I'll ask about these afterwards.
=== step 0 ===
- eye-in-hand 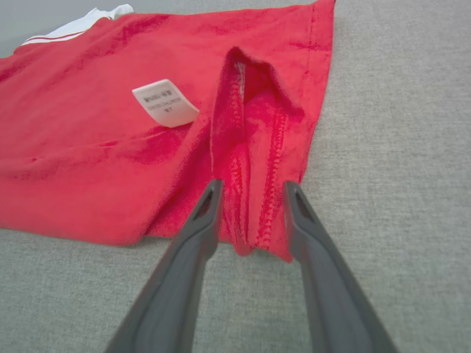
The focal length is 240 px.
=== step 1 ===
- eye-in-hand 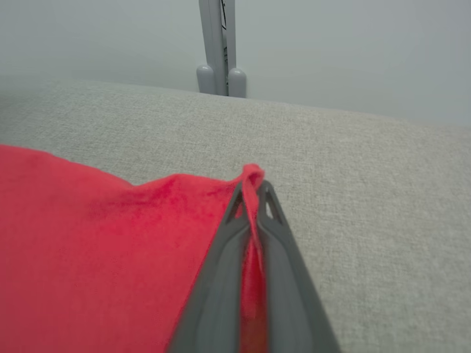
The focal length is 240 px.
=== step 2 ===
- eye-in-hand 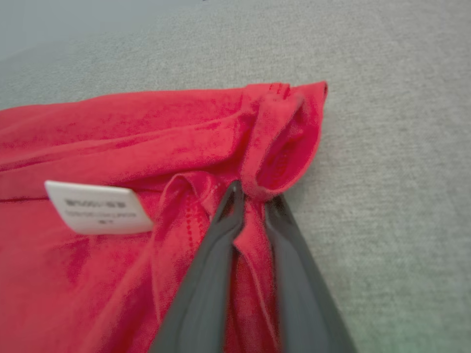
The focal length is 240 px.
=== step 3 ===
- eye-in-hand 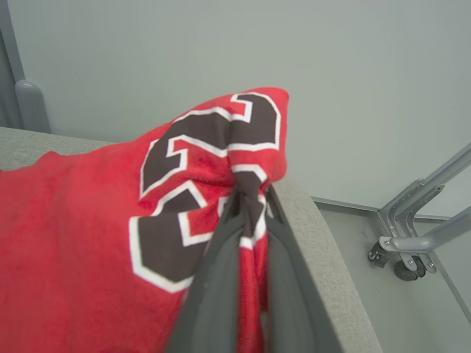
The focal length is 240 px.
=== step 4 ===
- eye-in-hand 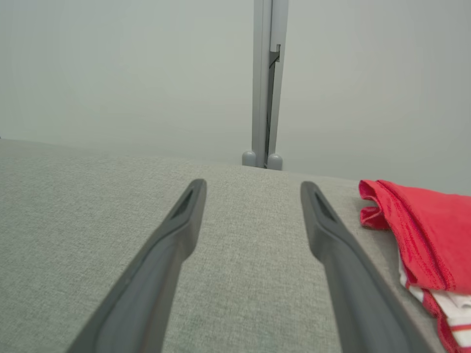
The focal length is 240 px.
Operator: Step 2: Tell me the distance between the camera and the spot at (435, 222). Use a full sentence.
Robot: The picture puts the spot at (435, 222) at a depth of 7.7 cm.
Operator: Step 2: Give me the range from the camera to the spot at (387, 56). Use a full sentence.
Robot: The camera is separated from the spot at (387, 56) by 12.4 cm.
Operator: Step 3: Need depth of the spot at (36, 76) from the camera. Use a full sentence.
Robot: The camera's distance to the spot at (36, 76) comes out to 41.0 cm.
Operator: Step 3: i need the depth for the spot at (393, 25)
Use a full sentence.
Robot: The range from the camera to the spot at (393, 25) is 37.5 cm.
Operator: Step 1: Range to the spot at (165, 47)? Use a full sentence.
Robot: The distance from the camera to the spot at (165, 47) is 49.3 cm.
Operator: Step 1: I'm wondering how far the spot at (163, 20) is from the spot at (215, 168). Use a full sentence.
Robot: Between the spot at (215, 168) and the spot at (163, 20), the distance is 41.3 cm.
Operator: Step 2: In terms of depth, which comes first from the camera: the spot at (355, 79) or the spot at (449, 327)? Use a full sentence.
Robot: Between the spot at (355, 79) and the spot at (449, 327), the one closer to the camera is the spot at (449, 327).
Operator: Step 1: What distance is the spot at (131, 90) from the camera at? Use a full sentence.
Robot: From where the picture was taken, the spot at (131, 90) is about 26.5 cm away.
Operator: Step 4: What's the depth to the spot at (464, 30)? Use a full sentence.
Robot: The estimated depth of the spot at (464, 30) from the camera is 37.3 cm.
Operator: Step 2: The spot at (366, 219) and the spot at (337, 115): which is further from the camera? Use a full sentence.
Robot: Comparing the spot at (337, 115) and the spot at (366, 219), the more distant object is the spot at (337, 115).
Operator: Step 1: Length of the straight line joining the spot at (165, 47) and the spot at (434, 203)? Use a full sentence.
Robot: Taking depth into account, the spot at (165, 47) and the spot at (434, 203) are 52.3 cm apart.
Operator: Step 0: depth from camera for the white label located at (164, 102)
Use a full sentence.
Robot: The distance between the lens and the white label located at (164, 102) is 13.3 cm.
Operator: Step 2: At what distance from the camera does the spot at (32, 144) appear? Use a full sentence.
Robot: The spot at (32, 144) has a depth from the camera of 12.8 cm.
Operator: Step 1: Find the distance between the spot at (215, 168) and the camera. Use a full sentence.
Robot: The spot at (215, 168) has a depth from the camera of 18.1 cm.
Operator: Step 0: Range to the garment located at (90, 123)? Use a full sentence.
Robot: The picture puts the garment located at (90, 123) at a depth of 19.9 cm.
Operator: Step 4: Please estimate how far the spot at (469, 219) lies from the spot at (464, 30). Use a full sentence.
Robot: Taking depth into account, the spot at (469, 219) and the spot at (464, 30) are 40.0 cm apart.
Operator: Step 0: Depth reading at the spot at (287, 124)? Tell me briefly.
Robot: The spot at (287, 124) sits 13.9 cm from the camera.
